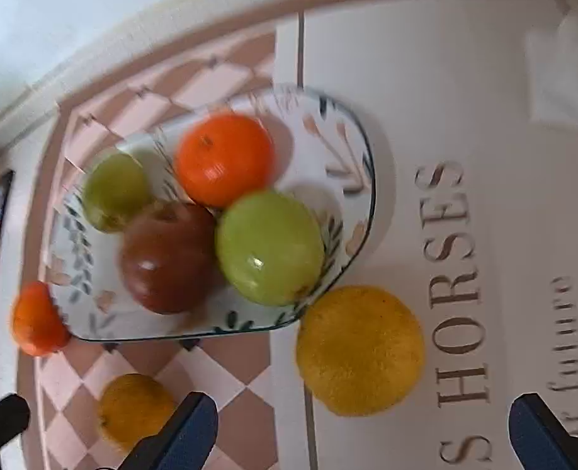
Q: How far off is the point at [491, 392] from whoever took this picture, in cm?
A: It's about 17.2 cm away.
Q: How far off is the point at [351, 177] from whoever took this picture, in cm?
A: It's about 21.9 cm away.
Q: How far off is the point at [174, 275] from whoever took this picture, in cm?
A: It's about 20.2 cm away.
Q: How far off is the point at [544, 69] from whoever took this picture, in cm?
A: It's about 19.8 cm away.
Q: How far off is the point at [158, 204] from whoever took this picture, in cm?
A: It's about 22.4 cm away.
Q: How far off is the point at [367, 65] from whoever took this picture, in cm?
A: It's about 26.3 cm away.
